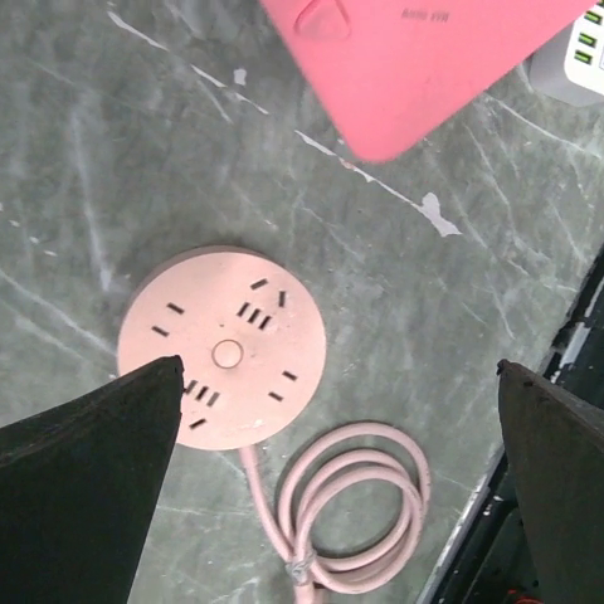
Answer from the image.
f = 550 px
Q1. In a photo editor, should I drag the white power strip right or left to bring it horizontally closer to the round pink socket hub?
A1. Left.

Q2. If every pixel's x were replaced by width minus x, which side would the white power strip land on, right or left?
A2. Left.

